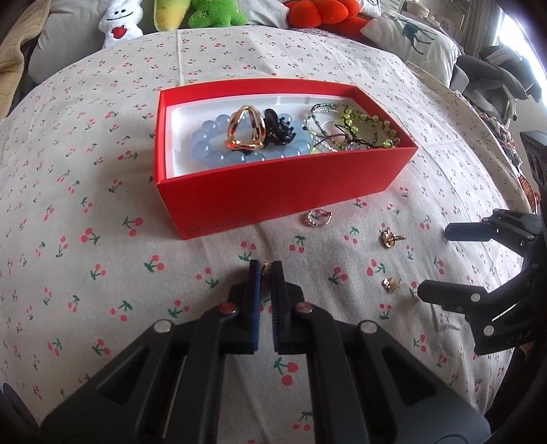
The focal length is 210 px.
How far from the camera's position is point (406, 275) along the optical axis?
0.128 meters

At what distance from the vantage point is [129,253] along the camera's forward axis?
108 mm

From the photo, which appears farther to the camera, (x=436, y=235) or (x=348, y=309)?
(x=436, y=235)

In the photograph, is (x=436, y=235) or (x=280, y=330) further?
(x=436, y=235)

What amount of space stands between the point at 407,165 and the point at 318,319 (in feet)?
0.699

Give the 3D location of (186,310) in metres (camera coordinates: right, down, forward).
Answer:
(-0.042, 0.052, 0.100)

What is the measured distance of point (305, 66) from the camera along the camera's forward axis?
289 mm

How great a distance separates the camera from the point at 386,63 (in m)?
0.357

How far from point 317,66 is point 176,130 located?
0.319 meters

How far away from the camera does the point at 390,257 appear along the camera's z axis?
0.444ft

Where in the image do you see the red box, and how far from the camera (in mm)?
(273, 202), 122 mm

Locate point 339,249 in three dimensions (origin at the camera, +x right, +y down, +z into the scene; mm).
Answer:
(51, 23, 134)

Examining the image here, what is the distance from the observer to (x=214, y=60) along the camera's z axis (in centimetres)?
25.1

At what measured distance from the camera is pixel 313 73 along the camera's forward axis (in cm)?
28.2

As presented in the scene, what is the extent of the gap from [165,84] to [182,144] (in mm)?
176

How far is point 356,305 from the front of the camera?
11.5 centimetres

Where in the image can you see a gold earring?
(266,274)

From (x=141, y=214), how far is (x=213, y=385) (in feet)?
0.381
